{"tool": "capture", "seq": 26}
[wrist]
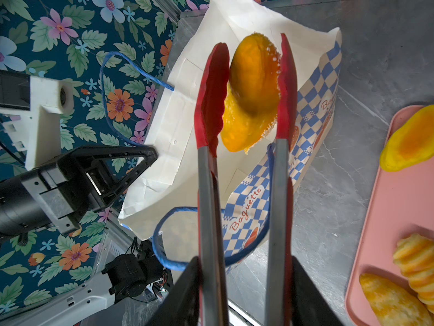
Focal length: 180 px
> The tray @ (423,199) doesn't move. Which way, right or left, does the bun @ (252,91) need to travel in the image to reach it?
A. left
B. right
B.
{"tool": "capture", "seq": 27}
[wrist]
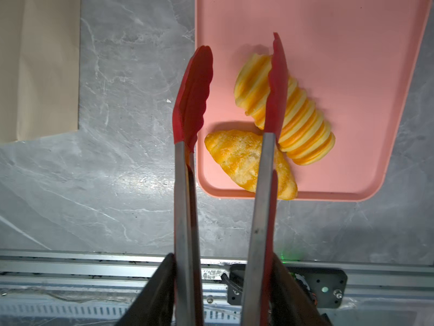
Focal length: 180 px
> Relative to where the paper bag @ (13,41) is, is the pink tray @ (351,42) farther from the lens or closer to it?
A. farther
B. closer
A.
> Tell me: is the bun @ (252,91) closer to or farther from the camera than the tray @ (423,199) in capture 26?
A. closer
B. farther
A.
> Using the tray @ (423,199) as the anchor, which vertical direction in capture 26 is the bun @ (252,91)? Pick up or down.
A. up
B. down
A.
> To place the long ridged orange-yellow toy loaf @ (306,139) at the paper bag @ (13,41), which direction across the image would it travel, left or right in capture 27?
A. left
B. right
A.
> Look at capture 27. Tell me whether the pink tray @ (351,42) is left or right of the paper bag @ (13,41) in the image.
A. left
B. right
B.
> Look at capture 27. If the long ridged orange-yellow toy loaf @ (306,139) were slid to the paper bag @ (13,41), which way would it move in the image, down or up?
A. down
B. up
B.
